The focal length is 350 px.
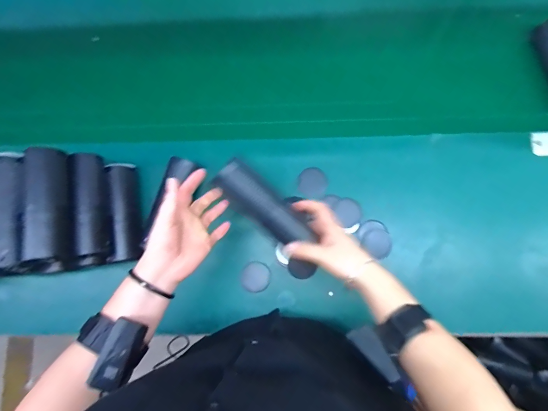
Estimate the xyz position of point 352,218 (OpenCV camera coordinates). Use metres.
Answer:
(0.138, 0.022, 0.606)

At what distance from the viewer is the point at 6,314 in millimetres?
678

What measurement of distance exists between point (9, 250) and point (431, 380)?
0.57 metres

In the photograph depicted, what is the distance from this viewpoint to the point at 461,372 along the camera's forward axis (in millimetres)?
332

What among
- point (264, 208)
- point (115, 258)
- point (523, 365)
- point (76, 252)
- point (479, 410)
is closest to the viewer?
point (479, 410)

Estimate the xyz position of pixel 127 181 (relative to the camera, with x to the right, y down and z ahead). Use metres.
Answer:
(-0.254, -0.042, 0.647)

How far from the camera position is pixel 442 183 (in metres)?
0.61

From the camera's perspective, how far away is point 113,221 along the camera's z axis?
0.61m

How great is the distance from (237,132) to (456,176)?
1.356 feet

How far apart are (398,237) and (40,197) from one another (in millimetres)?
560

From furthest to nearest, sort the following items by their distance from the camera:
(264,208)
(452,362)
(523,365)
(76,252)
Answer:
(523,365) → (76,252) → (264,208) → (452,362)

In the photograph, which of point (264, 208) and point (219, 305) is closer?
point (264, 208)

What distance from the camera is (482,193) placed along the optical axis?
1.914 ft

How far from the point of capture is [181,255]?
0.45 meters

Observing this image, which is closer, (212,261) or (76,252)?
(76,252)

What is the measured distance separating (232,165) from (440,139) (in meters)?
0.39

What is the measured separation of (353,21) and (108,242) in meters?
0.58

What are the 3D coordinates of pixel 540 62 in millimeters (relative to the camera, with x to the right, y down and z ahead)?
(486, -261, 603)

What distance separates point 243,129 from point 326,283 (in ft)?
1.08

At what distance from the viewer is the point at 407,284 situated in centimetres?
56.6

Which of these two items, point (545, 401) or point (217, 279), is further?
point (545, 401)

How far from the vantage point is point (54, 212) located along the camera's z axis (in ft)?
1.82

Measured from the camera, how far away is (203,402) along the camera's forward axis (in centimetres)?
25.0
